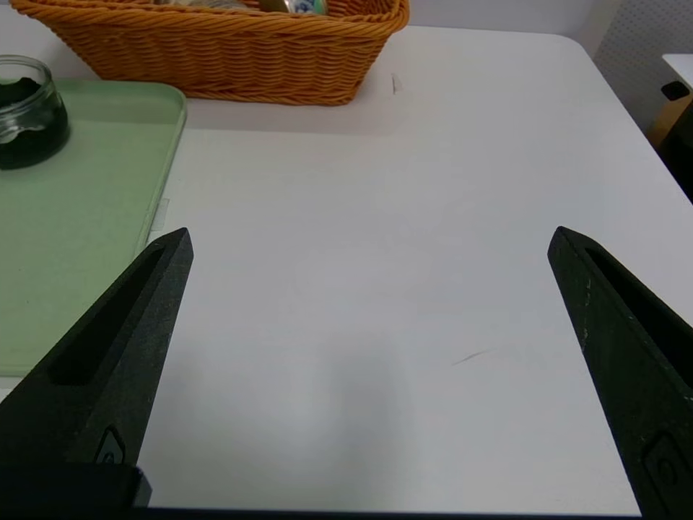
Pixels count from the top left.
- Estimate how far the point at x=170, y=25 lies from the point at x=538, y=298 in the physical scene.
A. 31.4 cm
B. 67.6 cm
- A
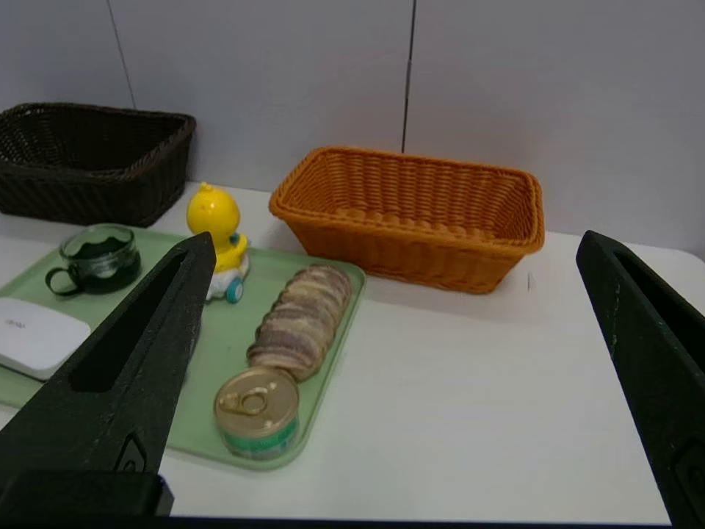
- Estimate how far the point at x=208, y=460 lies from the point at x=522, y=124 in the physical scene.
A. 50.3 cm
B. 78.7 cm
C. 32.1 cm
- A
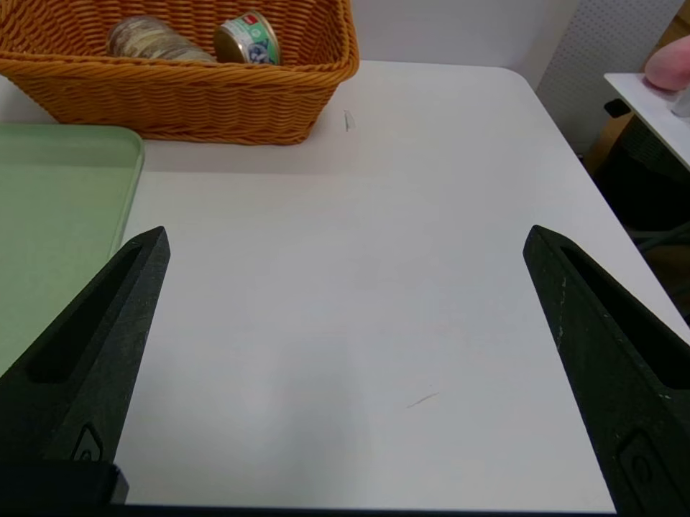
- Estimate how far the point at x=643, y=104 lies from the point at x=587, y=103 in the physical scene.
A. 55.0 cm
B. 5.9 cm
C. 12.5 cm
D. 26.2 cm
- A
